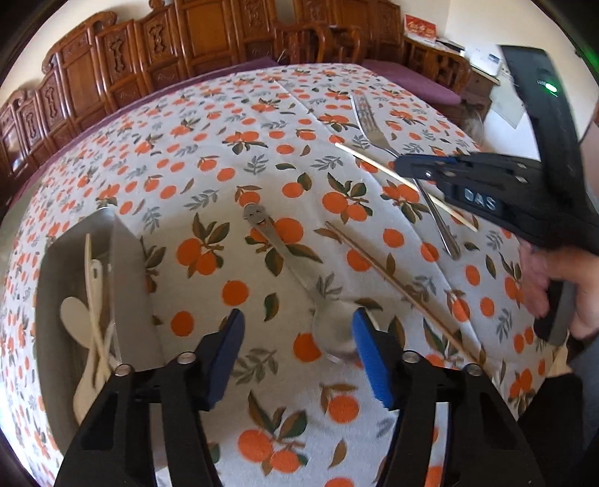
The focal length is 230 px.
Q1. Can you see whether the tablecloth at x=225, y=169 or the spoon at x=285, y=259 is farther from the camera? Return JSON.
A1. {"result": "tablecloth"}

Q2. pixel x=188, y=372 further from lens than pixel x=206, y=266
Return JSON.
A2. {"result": false}

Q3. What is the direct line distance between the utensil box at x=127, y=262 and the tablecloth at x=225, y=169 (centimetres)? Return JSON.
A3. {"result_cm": 14.9}

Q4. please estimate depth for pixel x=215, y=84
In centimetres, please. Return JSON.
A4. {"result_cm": 40.4}

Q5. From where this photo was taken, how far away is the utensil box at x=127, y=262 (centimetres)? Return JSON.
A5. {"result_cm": 14.3}

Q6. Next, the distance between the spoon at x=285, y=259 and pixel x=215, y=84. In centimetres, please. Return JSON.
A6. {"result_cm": 49.4}

